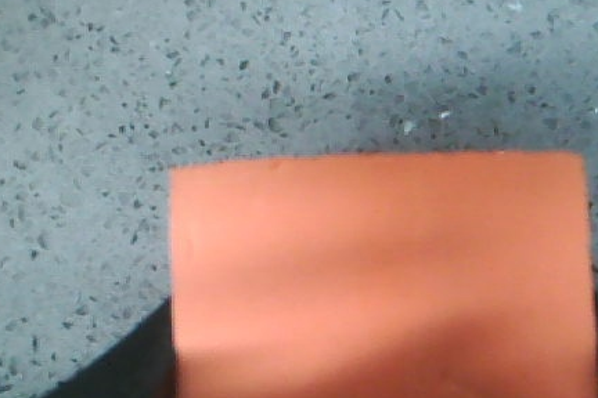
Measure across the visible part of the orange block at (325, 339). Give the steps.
Real size ≈ 5.6 cm
Edge pixels: (175, 339), (595, 339)
Size in the image = 595 - 175 = 420 px
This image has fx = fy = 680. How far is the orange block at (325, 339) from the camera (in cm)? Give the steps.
Distance from the camera = focal length × real size / size in the image = 680 × 5.6 / 420 = 9.1 cm
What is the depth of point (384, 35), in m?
0.168
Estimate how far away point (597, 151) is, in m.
0.161
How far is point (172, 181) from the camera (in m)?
0.093
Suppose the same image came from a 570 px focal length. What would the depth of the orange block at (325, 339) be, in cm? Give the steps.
Distance from the camera = focal length × real size / size in the image = 570 × 5.6 / 420 = 7.6 cm
